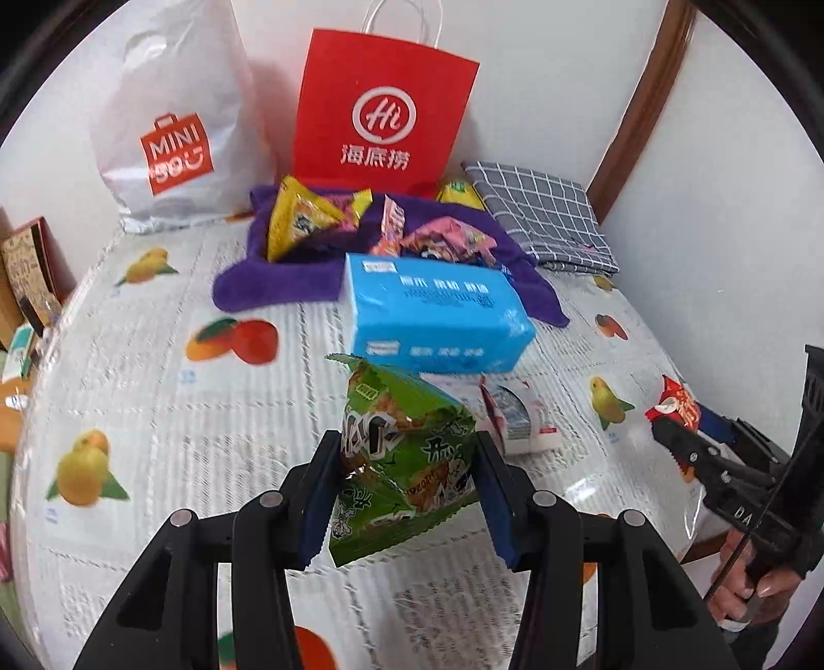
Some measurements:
Estimate the blue plastic-wrapped tissue pack at <438, 320>'s real width, not how big it looks in the image.
[1] 4 inches
[2] 2 inches
Answer: 1
Kindly provide the distance between the crinkly green foil snack packet at <405, 459> and the counter at <155, 413>.
[1] 12 inches
[2] 19 inches
[3] 28 inches
[4] 8 inches
Answer: 4
Compute the depth of the purple towel at <289, 279> in camera coordinates.
[1] 2 inches
[2] 3 inches
[3] 10 inches
[4] 6 inches
Answer: 3
